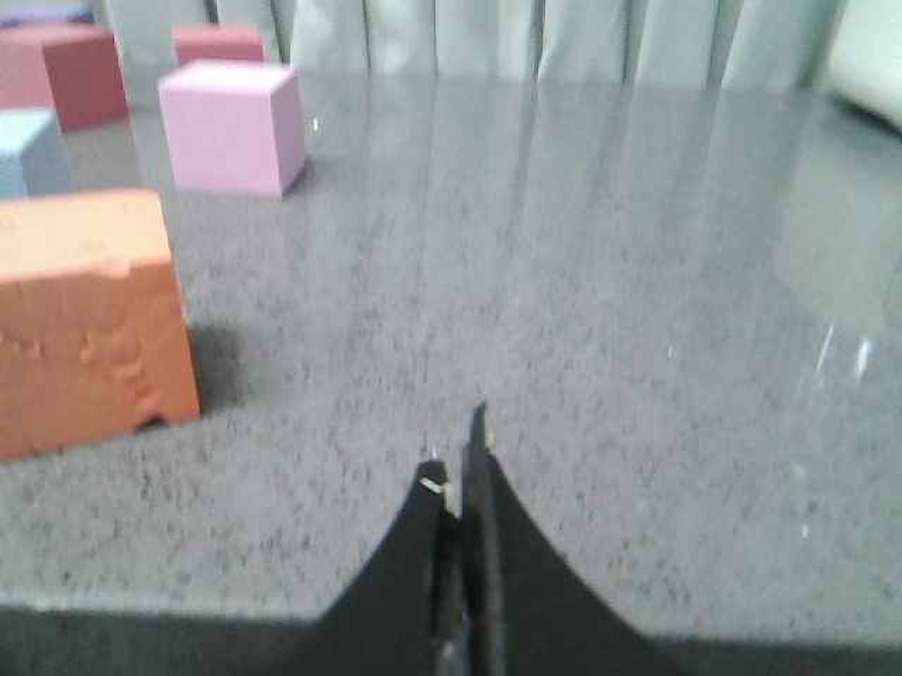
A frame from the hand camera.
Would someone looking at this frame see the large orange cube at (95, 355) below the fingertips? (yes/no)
No.
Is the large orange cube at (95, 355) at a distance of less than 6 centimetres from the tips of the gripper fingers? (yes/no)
No.
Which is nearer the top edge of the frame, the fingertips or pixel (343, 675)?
The fingertips.
